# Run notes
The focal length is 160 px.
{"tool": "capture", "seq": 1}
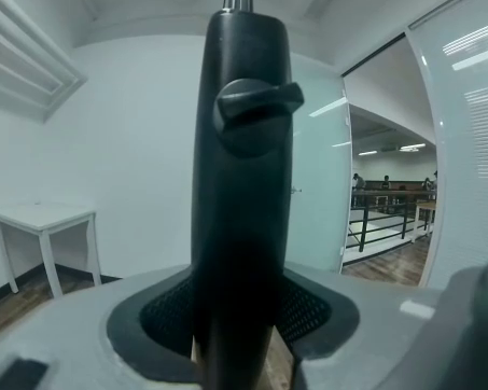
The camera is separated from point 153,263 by 127.1 cm.
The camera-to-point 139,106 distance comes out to 112.8 cm.
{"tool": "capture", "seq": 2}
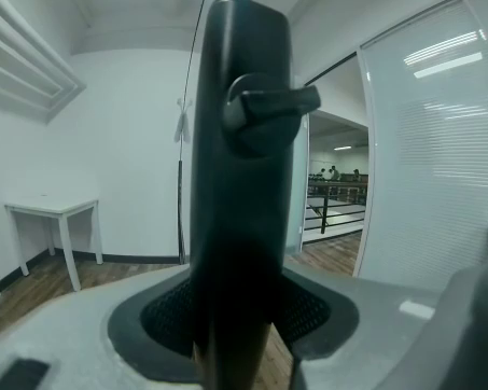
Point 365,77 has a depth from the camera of 111.5 cm.
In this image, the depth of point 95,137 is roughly 127.7 cm.
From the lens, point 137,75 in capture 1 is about 108.8 cm away.
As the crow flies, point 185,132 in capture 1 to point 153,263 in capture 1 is 118.1 cm.
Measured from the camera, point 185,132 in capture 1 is 123.0 cm away.
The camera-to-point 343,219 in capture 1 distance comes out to 159.1 cm.
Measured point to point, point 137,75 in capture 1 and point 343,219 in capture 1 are 247.6 cm apart.
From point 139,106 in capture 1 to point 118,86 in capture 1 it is 32.9 cm.
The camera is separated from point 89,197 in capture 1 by 110.0 cm.
